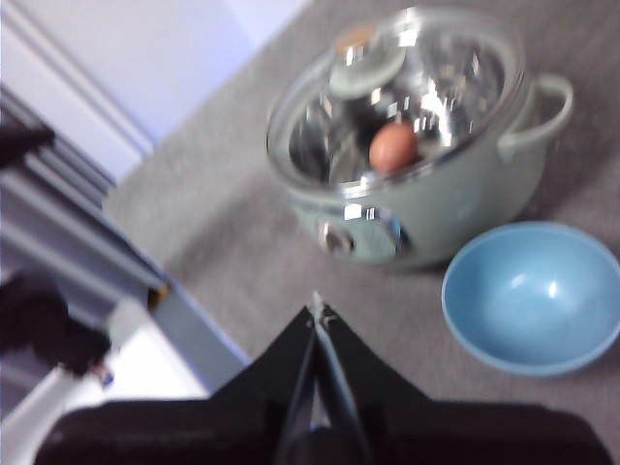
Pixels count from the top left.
Input: Which is closer, the pot seen at column 436, row 194 or the bowl seen at column 533, row 295, to the gripper fingertips?
Output: the pot
